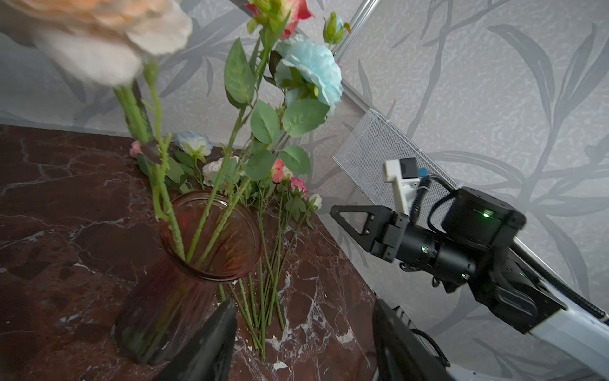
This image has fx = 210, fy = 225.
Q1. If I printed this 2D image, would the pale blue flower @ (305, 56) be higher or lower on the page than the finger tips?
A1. higher

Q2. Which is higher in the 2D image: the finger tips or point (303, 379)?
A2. the finger tips

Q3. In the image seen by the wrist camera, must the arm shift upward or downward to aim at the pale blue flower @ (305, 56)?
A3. up

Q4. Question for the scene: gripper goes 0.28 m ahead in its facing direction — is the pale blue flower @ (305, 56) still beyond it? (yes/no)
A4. no

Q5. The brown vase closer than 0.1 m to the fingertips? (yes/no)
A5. no

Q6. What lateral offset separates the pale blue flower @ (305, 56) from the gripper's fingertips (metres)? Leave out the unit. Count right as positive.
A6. +0.002

